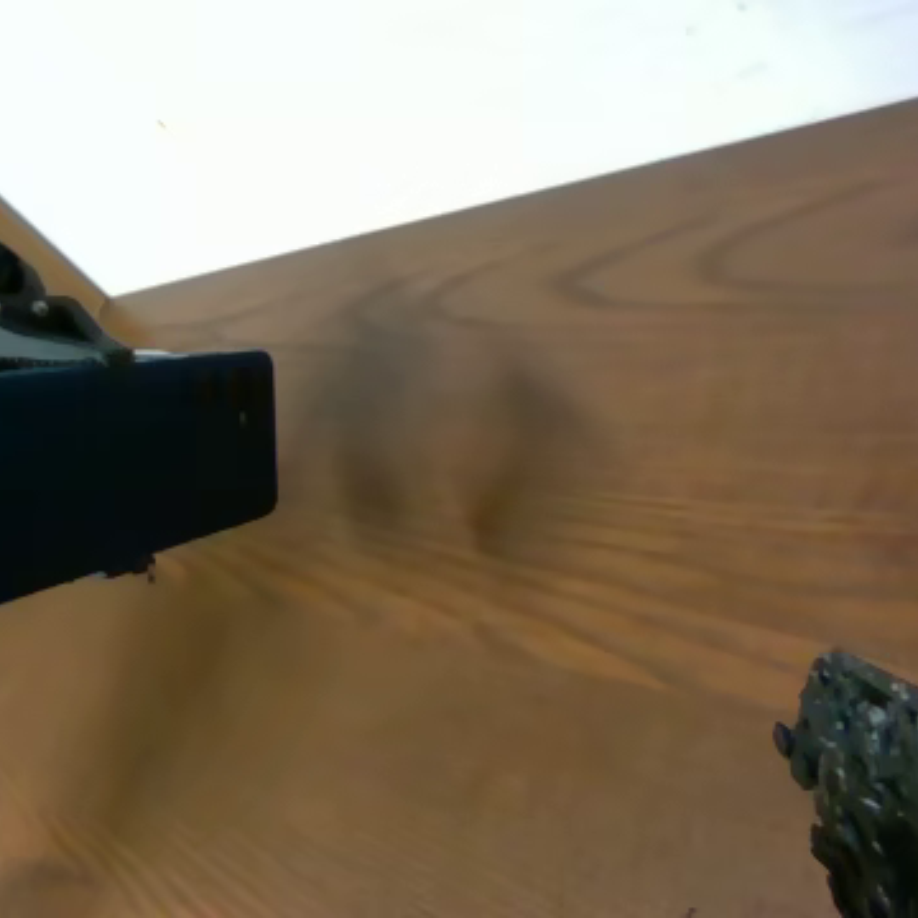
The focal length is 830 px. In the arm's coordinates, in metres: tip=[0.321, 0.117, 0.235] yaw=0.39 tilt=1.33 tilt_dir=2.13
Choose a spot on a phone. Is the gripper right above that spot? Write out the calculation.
Phone: at (95, 480)
Going straight down, the gripper lands: below the image
Offset right in the image ≈ -0.138 m
Offset up in the image ≈ 0.165 m
Image right, in the arm's axes = (cos(yaw), sin(yaw)) = (cos(0.39), sin(0.39)) = (0.925, 0.380)
Image up, in the arm's axes = (-sin(yaw), cos(yaw)) = (-0.380, 0.925)
Move = offset right × image right + offset up × image up = -0.138 × (0.925, 0.380) + 0.165 × (-0.380, 0.925) = (-0.190, 0.100) m
New position = tip + move = (0.321, 0.117) + (-0.190, 0.100) = (0.131, 0.217) m
Length of the move = √((-0.190)² + 0.100²) = 0.215 m
Lined up (within 0.02 m)? 0.215 ≥ 0.02, so no
